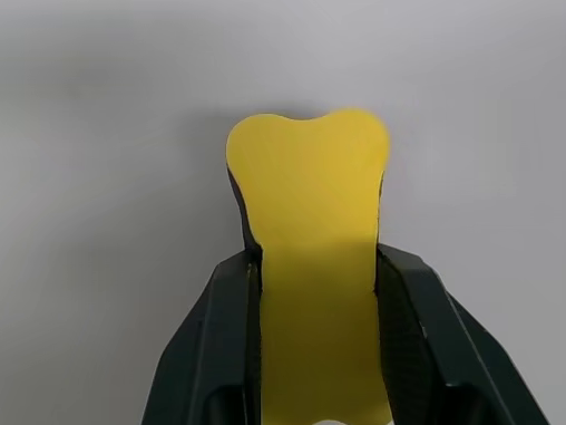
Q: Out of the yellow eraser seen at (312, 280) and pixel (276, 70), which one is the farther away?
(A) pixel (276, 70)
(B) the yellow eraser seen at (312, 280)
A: A
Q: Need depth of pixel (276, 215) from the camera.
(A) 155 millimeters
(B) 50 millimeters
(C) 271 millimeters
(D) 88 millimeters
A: D
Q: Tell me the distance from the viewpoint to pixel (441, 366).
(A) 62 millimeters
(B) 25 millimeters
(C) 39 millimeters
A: A
